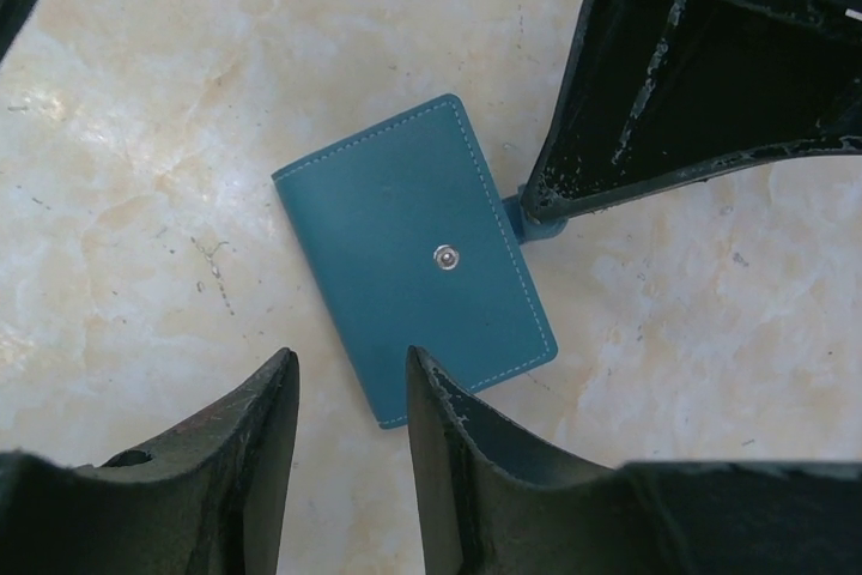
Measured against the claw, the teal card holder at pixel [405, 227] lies right.
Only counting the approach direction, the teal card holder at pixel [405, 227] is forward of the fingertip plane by 0.055 metres.
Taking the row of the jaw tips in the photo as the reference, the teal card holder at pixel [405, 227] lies above it.
